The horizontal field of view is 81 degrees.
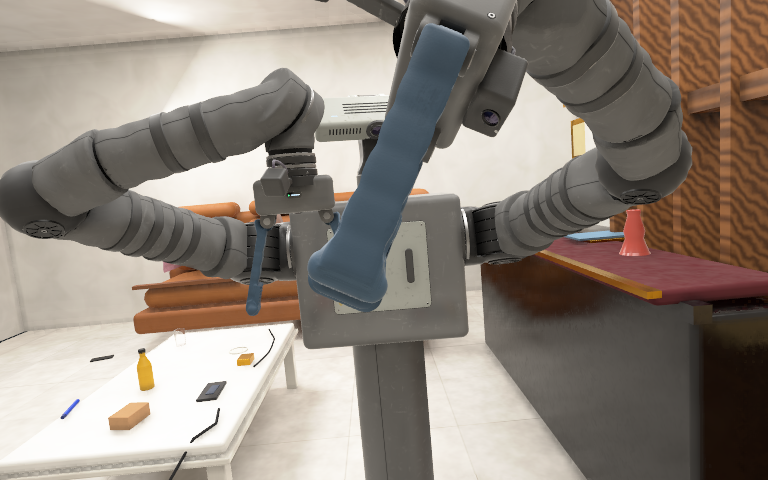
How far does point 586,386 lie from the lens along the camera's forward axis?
1837 mm

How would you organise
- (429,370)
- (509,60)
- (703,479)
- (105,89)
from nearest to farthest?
(509,60), (703,479), (429,370), (105,89)

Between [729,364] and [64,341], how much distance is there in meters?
5.673

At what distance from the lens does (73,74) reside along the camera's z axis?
504.9 centimetres

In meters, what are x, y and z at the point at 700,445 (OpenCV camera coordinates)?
(0.854, 0.554, 1.208)

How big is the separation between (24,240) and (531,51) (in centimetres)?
653.7

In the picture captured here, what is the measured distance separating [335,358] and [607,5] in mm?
3510

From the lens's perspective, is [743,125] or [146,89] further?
[146,89]

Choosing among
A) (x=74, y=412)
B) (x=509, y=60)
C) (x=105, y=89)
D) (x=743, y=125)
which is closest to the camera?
(x=509, y=60)

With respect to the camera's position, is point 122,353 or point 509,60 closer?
point 509,60

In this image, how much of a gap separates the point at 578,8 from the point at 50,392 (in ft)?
14.146

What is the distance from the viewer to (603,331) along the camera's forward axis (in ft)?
5.425

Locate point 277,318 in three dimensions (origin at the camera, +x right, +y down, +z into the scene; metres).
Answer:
(-0.980, 0.722, 4.119)

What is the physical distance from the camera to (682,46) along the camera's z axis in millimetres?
1653

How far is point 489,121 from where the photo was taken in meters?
0.252

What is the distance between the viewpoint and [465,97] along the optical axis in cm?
24.7

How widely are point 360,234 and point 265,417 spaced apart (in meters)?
2.861

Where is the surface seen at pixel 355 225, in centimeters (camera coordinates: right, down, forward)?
(-1.2, -0.6, 18.8)

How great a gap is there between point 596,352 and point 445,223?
124.2 centimetres

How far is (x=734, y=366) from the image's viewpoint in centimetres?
118.5

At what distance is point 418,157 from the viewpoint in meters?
0.194

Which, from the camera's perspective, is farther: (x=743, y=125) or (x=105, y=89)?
(x=105, y=89)

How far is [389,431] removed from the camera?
2.920 ft
